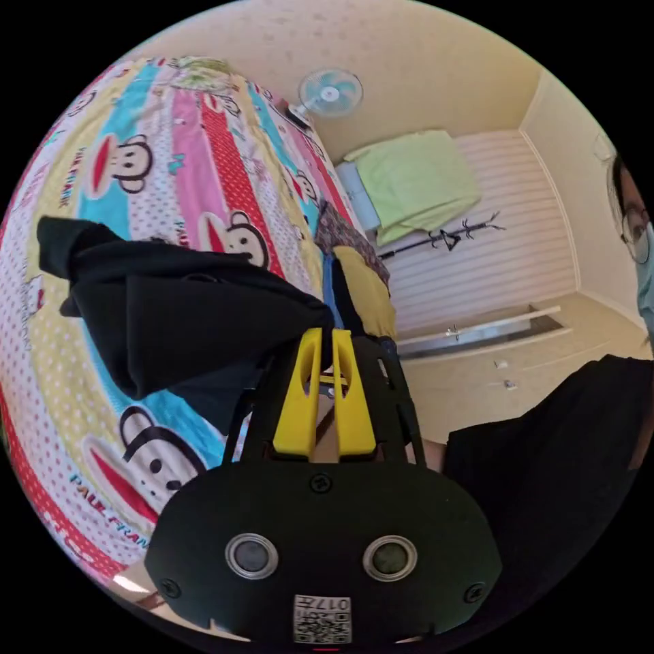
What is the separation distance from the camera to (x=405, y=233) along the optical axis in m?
1.656

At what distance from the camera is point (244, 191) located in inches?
14.79

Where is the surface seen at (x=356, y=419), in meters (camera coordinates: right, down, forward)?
(0.011, 0.034, 0.071)

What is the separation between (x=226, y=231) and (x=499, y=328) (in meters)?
2.097

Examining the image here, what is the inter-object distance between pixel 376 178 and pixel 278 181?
1.494 meters

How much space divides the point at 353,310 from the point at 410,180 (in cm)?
169.5

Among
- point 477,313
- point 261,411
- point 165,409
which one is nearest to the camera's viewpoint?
point 261,411

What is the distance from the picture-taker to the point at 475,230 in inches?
57.70

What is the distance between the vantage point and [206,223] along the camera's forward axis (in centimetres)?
29.6

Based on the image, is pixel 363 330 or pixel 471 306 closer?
pixel 363 330

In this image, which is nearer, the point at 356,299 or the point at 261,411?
the point at 261,411

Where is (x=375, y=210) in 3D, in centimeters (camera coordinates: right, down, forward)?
(43.7, -115.7, 156.0)

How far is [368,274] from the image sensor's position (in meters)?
0.584

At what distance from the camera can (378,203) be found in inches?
60.04

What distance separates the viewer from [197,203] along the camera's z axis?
27.7 cm

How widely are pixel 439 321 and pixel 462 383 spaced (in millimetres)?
1116

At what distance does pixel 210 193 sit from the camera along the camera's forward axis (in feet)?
0.988

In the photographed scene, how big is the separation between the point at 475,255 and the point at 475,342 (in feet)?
3.025

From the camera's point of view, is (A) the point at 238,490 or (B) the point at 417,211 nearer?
(A) the point at 238,490

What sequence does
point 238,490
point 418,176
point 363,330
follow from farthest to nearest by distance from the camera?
point 418,176
point 363,330
point 238,490

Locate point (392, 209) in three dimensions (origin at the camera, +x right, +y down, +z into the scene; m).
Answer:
(0.578, -1.140, 1.501)

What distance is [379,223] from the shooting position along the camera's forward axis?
159.5cm

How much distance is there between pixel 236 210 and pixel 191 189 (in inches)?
4.64
